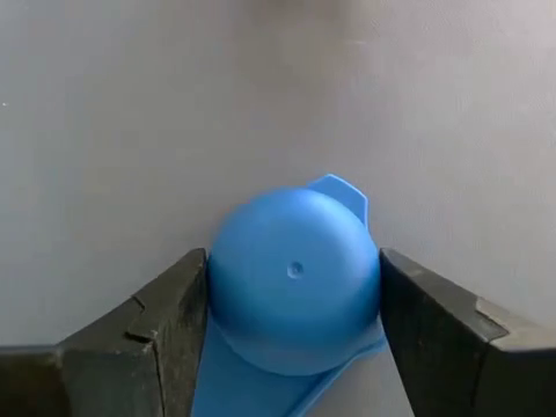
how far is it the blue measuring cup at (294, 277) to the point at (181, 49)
About 10.6 centimeters.

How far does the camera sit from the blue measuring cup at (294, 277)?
About 9.5 centimeters.

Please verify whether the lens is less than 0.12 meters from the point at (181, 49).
No.

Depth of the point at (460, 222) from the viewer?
About 13.0 centimeters.

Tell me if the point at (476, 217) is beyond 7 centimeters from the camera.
Yes.

